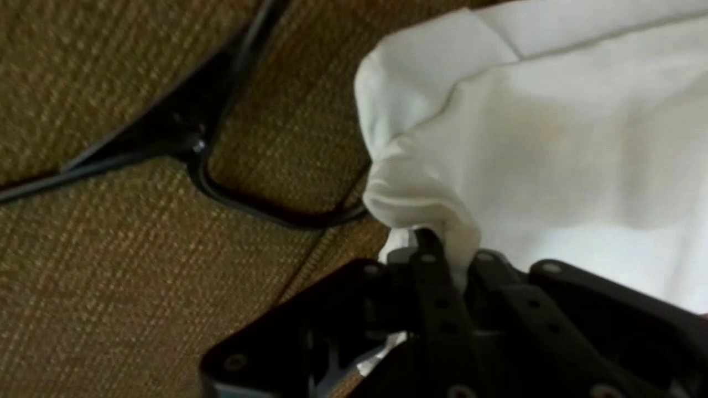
### Can you see whether the towel at 553,161 or the surface at 421,224 is farther from the camera?
The towel at 553,161

### Say whether the surface at 265,51 sits closer to the lens than the surface at 582,105 does. Answer yes or no.
Yes

### Depth estimate for the surface at 527,34, please. I need it in mm.
163 millimeters

### How much extra depth does the surface at 186,170 have over the surface at 165,62, in mm?
25 millimeters

